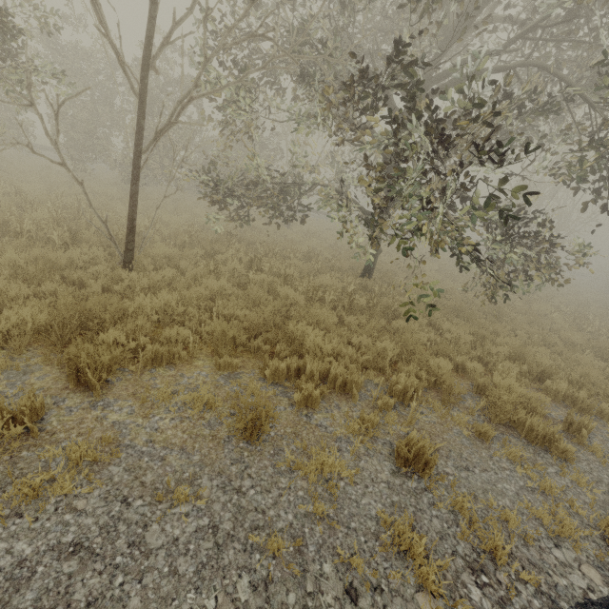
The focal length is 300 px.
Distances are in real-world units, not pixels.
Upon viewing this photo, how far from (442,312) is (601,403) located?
160 inches

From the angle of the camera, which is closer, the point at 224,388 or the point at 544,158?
the point at 224,388

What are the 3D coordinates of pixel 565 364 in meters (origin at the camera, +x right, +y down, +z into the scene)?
(7.04, 1.63, 8.20)

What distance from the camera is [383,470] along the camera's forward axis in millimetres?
3656

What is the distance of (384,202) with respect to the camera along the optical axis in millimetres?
5812

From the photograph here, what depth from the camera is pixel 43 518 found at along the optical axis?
7.89 ft

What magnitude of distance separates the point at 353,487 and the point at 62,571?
2549 mm

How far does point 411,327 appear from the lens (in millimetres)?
7293

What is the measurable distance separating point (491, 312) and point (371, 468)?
978 cm

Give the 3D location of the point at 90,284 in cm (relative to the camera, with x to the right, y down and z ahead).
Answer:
(-426, -39, 607)

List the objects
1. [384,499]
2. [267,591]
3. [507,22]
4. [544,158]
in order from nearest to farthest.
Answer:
[267,591] < [384,499] < [544,158] < [507,22]

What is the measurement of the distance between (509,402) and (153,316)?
6.16 meters

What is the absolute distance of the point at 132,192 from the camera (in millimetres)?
6078

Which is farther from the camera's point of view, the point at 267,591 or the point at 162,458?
the point at 162,458

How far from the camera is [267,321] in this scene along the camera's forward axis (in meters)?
5.99

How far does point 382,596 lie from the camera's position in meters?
2.47

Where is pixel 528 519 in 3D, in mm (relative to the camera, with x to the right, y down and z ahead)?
(2600, 2490, 3533)

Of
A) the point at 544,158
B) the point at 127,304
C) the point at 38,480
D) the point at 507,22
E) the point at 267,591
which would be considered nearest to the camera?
the point at 267,591

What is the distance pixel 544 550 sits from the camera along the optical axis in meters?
3.20

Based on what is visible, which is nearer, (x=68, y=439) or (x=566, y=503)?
(x=68, y=439)

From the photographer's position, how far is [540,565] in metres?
3.04

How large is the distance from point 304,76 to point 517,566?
8.88 m

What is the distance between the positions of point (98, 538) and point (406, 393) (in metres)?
4.20
